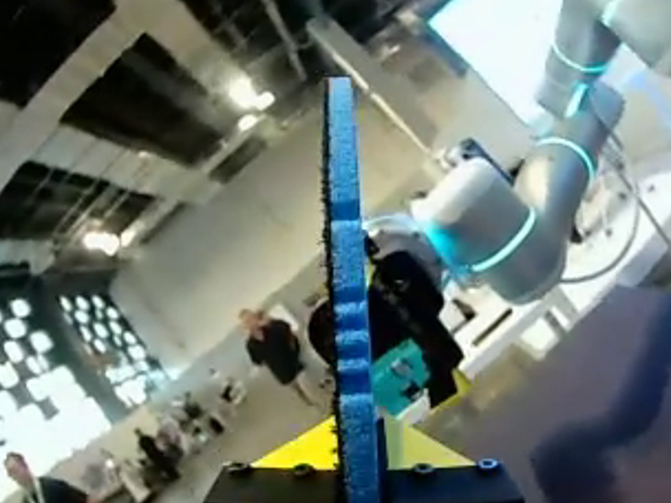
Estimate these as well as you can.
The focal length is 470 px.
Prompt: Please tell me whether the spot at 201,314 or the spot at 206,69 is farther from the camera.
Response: the spot at 201,314

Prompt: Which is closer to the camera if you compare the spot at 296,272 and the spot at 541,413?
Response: the spot at 541,413

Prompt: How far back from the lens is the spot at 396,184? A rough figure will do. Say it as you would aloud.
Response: seven hundred thirty centimetres

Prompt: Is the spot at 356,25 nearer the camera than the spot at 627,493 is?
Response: no

